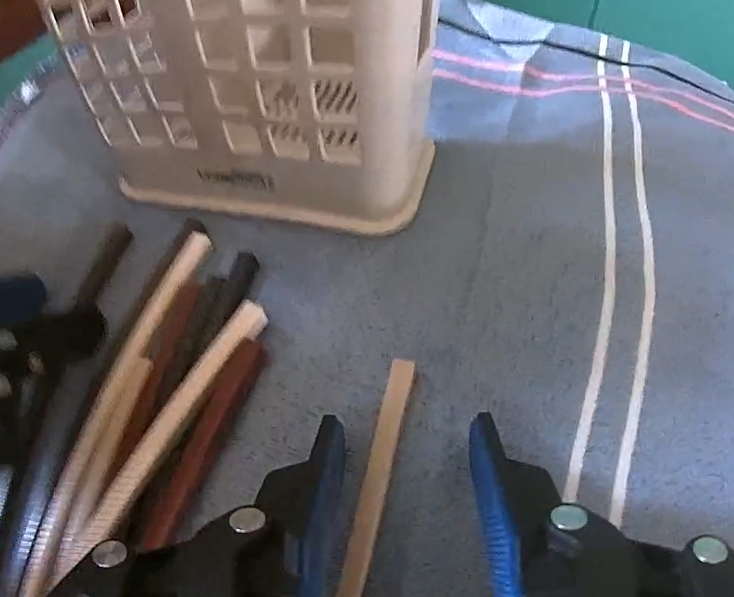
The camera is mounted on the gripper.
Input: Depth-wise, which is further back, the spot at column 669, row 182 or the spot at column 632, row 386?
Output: spot at column 669, row 182
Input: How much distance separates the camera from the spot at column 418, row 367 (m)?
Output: 0.137
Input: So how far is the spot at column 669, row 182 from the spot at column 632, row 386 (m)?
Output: 0.092
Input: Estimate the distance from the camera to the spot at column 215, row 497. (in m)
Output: 0.119
